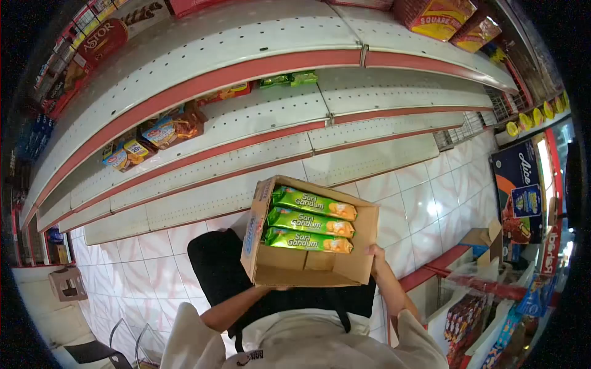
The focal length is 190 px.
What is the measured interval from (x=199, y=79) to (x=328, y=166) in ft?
2.506

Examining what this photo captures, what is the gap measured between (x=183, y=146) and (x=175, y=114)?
83 millimetres

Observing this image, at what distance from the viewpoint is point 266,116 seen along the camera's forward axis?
366mm

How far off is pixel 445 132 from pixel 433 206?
0.591 m

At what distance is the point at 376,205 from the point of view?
39.7 centimetres

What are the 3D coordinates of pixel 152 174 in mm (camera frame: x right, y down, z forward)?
(-338, -27, 373)

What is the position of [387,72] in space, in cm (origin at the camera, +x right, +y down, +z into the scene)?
(25.3, -29.7, 38.4)

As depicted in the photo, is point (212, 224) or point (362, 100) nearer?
point (362, 100)

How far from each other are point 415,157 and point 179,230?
1.456m

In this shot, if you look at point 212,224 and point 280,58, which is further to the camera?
point 212,224

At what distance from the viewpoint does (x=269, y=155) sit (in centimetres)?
59.8

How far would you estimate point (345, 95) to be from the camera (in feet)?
1.239

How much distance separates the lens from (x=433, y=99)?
38.9 centimetres

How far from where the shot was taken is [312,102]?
375 mm

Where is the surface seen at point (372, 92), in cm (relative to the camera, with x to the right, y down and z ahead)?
(19.4, -22.4, 38.3)

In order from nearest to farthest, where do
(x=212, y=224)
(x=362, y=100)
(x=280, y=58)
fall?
(x=280, y=58)
(x=362, y=100)
(x=212, y=224)

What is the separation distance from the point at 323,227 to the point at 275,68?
0.322 metres

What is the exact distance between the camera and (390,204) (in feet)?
3.391

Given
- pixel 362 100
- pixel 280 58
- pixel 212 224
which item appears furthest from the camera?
pixel 212 224

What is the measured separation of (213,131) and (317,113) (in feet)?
0.722

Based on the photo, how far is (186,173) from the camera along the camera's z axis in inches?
22.76

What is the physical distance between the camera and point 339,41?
0.172 m
